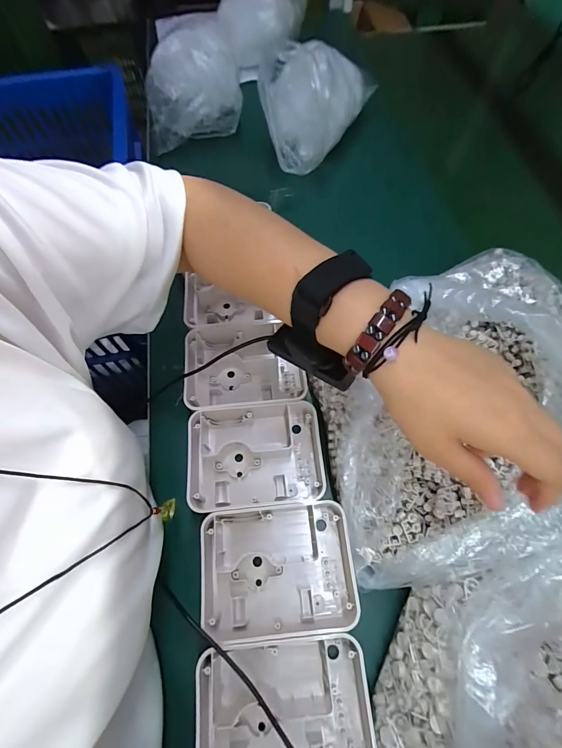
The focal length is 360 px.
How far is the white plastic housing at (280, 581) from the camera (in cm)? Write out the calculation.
Edge pixels: (201, 572), (354, 572)
Physical size ≈ 13.5 cm
Apparent size = 354 − 201 = 153 px
Depth = focal length × physical size ÷ apparent size = 360 × 13.5 ÷ 153 = 31.8 cm
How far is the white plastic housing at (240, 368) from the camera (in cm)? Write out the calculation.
Edge pixels: (184, 380), (306, 379)
Physical size ≈ 13.5 cm
Apparent size = √((306 − 184)² + (380 − 379)²) = 122 px
Depth = focal length × physical size ÷ apparent size = 360 × 13.5 ÷ 122 = 39.8 cm
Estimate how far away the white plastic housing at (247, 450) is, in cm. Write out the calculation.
Edge pixels: (187, 458), (323, 459)
Physical size ≈ 13.7 cm
Apparent size = √((323 − 187)² + (459 − 458)²) = 136 px
Depth = focal length × physical size ÷ apparent size = 360 × 13.7 ÷ 136 = 36.3 cm
